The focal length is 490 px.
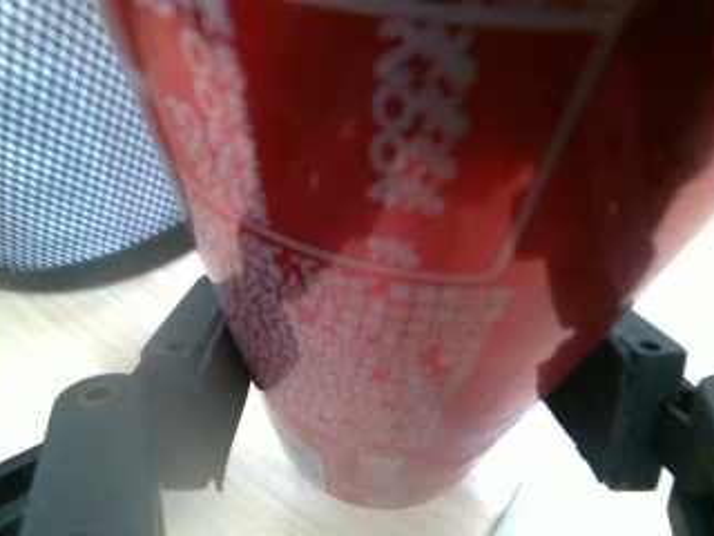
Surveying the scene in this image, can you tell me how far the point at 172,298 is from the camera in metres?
0.193

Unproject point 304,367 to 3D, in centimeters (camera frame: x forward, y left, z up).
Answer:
(6.2, 0.7, -1.3)

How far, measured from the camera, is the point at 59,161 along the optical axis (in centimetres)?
15.8

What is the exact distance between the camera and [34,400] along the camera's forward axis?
0.170 metres

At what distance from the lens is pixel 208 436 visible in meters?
0.073

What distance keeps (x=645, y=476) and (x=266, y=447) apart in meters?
0.110

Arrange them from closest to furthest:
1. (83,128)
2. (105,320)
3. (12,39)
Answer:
(12,39), (83,128), (105,320)

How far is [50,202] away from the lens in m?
0.167

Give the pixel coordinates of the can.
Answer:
(398,235)

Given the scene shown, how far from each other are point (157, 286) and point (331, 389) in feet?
0.512

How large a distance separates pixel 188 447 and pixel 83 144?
0.128 metres

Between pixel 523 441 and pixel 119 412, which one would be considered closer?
pixel 119 412

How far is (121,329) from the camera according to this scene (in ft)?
0.609

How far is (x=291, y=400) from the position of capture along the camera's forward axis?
7.2 cm

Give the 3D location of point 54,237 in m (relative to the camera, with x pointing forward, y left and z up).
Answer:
(0.178, 0.113, 0.011)

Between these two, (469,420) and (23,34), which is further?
(23,34)

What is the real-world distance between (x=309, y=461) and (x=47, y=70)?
0.441 feet

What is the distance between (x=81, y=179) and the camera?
166 millimetres
